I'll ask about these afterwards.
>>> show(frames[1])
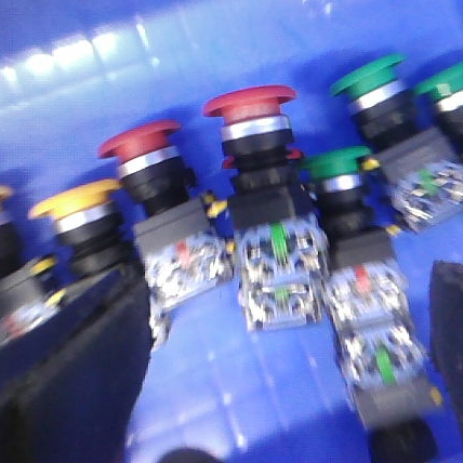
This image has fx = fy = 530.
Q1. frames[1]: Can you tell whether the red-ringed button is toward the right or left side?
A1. left

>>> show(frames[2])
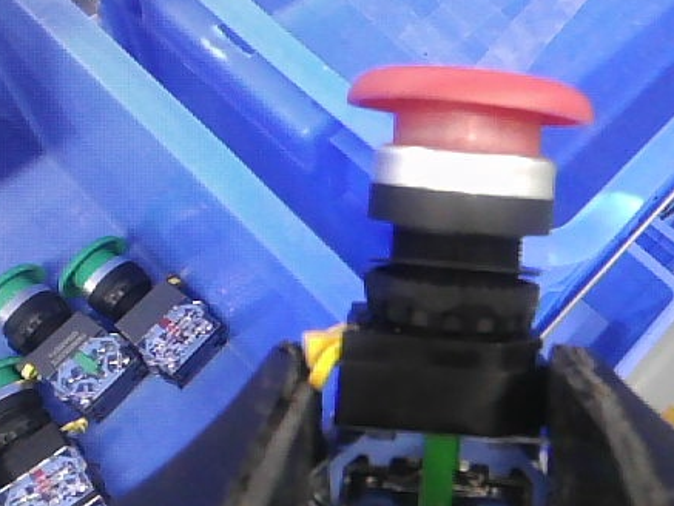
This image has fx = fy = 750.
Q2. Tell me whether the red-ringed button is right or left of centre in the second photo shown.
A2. right

